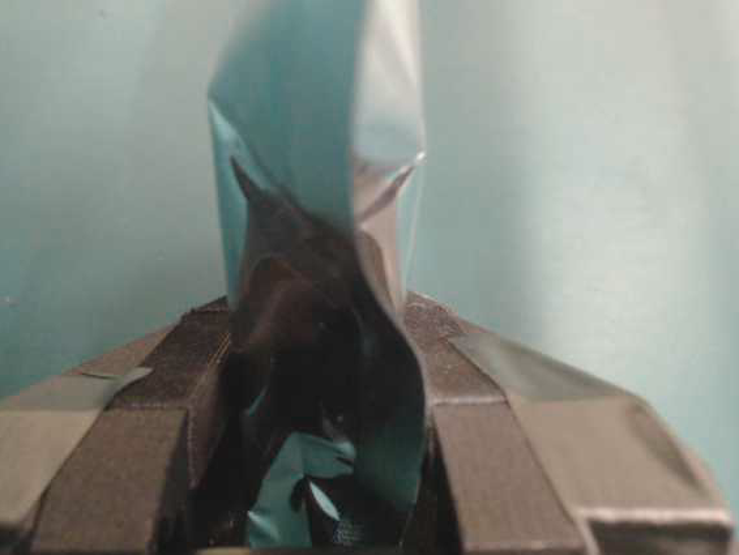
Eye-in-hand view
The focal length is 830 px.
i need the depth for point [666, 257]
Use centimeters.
16.5 centimeters.
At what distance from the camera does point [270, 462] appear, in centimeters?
12.6 centimeters.
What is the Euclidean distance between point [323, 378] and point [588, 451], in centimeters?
4.5 centimeters.
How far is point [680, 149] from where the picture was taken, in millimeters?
178 millimeters.
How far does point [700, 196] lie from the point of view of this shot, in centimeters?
17.5 centimeters.
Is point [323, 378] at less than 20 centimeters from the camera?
Yes.
